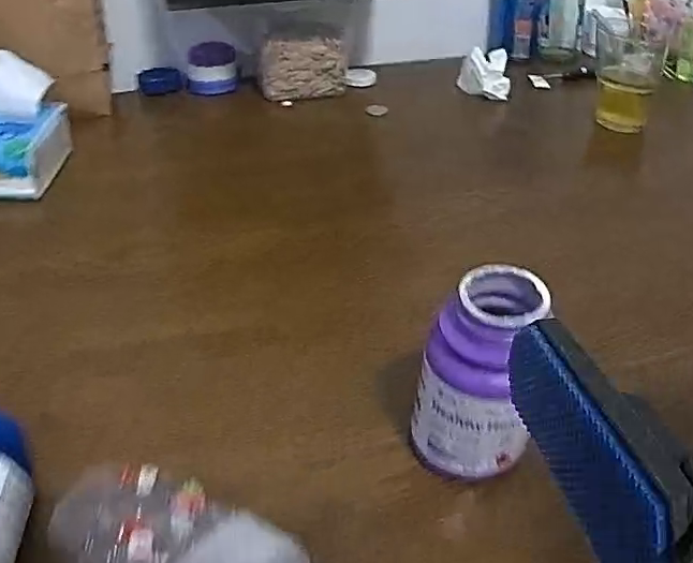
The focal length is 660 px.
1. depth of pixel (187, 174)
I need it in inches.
22.4
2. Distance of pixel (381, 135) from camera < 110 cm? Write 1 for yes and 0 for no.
1
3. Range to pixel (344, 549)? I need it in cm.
29.0
